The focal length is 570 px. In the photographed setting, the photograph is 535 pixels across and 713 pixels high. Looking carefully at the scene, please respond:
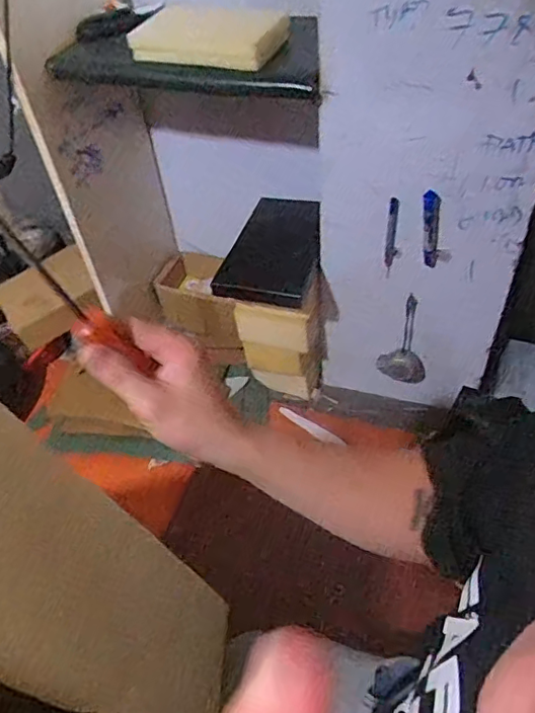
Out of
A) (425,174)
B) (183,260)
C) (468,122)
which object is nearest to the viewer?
(468,122)

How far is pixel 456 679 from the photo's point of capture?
31.3 cm

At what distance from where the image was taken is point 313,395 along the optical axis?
3.849 ft

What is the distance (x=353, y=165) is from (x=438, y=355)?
0.395 m

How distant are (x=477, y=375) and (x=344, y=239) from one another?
36.5 centimetres

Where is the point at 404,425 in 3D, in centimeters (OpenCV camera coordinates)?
(27.2, 13.7, 112.2)

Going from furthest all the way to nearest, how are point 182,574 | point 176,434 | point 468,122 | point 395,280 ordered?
point 395,280
point 468,122
point 182,574
point 176,434

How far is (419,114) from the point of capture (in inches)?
29.11

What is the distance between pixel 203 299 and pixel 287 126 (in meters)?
0.475

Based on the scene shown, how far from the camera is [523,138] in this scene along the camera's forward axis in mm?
713

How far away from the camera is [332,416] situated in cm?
115.8

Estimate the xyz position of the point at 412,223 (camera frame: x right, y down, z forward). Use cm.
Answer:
(22.2, -20.3, 86.0)

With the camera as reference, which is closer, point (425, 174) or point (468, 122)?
point (468, 122)

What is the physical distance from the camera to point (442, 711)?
0.314m

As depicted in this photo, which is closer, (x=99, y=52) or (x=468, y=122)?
(x=468, y=122)

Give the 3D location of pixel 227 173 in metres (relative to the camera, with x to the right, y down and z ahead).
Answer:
(-0.082, -0.378, 1.166)

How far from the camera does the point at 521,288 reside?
1.012m

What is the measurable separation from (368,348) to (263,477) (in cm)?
65.7

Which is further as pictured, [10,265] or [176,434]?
[10,265]

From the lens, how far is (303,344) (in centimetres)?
105.1

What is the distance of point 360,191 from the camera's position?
0.856 metres

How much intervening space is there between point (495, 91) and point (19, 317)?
108.6cm

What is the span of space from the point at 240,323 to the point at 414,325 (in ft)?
1.068
